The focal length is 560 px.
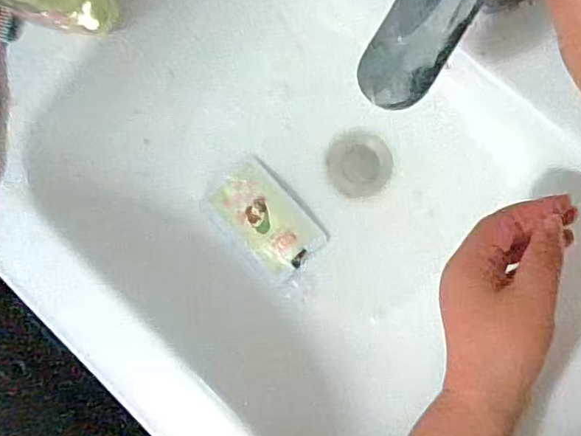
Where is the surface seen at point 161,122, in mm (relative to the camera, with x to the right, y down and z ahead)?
(-116, -87, 515)

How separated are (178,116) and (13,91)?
13.3 centimetres

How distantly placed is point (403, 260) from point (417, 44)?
0.843 ft

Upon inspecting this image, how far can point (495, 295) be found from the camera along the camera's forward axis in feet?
1.029

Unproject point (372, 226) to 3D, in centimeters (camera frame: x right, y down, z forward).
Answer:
(7.7, 0.7, 50.9)

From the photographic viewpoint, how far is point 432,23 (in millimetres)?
272

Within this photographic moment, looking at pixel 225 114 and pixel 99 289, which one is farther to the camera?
pixel 225 114

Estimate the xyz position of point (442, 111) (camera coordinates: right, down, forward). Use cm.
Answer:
(13.6, -9.6, 49.0)

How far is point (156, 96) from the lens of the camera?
0.509m

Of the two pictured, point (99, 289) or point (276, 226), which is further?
point (276, 226)

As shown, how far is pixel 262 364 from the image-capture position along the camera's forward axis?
0.479m

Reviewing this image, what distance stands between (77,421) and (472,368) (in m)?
0.375

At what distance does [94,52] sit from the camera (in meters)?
0.484

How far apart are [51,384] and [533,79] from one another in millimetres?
478

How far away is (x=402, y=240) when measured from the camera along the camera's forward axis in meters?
0.501

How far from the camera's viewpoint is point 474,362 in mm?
307

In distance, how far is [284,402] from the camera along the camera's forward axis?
467mm

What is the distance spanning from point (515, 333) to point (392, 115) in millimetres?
255

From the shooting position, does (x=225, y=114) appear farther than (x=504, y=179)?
Yes

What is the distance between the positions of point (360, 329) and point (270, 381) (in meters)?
0.089

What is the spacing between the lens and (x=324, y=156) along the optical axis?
1.715 feet
